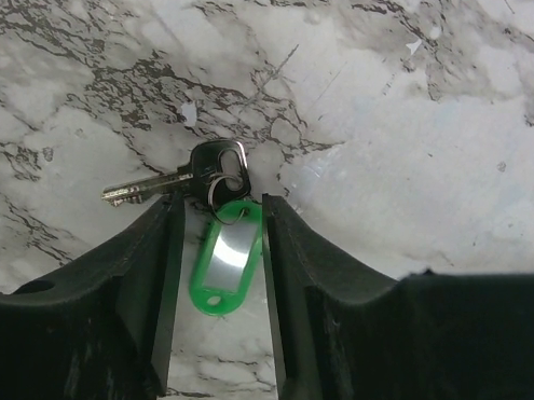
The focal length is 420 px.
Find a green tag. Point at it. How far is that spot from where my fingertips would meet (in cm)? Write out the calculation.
Where the fingertips would meet: at (222, 206), depth ~ 14.9 cm
Green tag: at (232, 247), depth ~ 15.4 cm
Ahead = object depth - fingertip depth = 15.4 - 14.9 = 0.5 cm
Right of the fingertips ~ 0.3 cm
Down from the fingertips ~ 1.6 cm
Total distance = sqrt(ahead**2 + right**2 + down**2) = sqrt(0.5**2 + 0.3**2 + 1.6**2) = 1.7 cm
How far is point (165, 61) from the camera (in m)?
0.143
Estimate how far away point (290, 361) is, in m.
0.068
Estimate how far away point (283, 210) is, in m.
0.124
